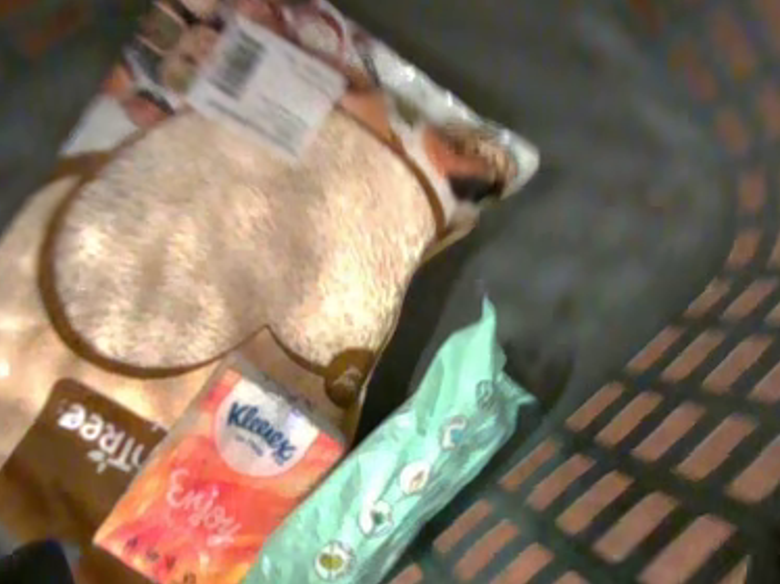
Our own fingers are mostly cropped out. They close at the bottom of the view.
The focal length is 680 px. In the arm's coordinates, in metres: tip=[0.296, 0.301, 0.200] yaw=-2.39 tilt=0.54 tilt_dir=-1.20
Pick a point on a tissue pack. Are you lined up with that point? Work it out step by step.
Tissue pack: pixel (215, 484)
Going straight down, the gripper lands at: (324, 447)
Offset right in the picture ≈ -0.035 m
Offset up in the picture ≈ -0.011 m
Picture right, in the arm's axes = (cos(yaw), sin(yaw)) = (cos(-2.39), sin(-2.39)) = (-0.731, -0.683)
Picture up, in the arm's axes = (-sin(yaw), cos(yaw)) = (0.683, -0.731)
Move = offset right × picture right + offset up × picture up = -0.035 × (-0.731, -0.683) + (-0.011) × (0.683, -0.731) = (0.018, 0.032) m
New position = tip + move = (0.296, 0.301) + (0.018, 0.032) = (0.314, 0.333) m
Length of the move = √(0.018² + 0.032²) = 0.037 m
Lined up (within 0.02 m)? 0.037 ≥ 0.02, so no
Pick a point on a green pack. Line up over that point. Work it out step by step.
Green pack: pixel (403, 478)
Going straight down, the gripper lands at: (324, 447)
Offset right in the picture ≈ 0.026 m
Offset up in the picture ≈ -0.009 m
Picture right, in the arm's axes = (cos(yaw), sin(yaw)) = (cos(-2.39), sin(-2.39)) = (-0.731, -0.683)
Picture up, in the arm's axes = (-sin(yaw), cos(yaw)) = (0.683, -0.731)
Move = offset right × picture right + offset up × picture up = 0.026 × (-0.731, -0.683) + (-0.009) × (0.683, -0.731) = (-0.025, -0.011) m
New position = tip + move = (0.296, 0.301) + (-0.025, -0.011) = (0.271, 0.290) m
Length of the move = √((-0.025)² + (-0.011)²) = 0.027 m
Lined up before the move (within 0.02 m)? 0.027 ≥ 0.02, so no
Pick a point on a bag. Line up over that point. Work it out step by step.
Bag: pixel (228, 268)
Going straight down, the gripper lands at: (324, 447)
Offset right in the picture ≈ -0.034 m
Offset up in the picture ≈ 0.063 m
Picture right, in the arm's axes = (cos(yaw), sin(yaw)) = (cos(-2.39), sin(-2.39)) = (-0.731, -0.683)
Picture up, in the arm's axes = (-sin(yaw), cos(yaw)) = (0.683, -0.731)
Move = offset right × picture right + offset up × picture up = -0.034 × (-0.731, -0.683) + 0.063 × (0.683, -0.731) = (0.068, -0.023) m
New position = tip + move = (0.296, 0.301) + (0.068, -0.023) = (0.364, 0.278) m
Length of the move = √(0.068² + (-0.023)²) = 0.072 m
Lined up before the move (within 0.02 m)? 0.072 ≥ 0.02, so no
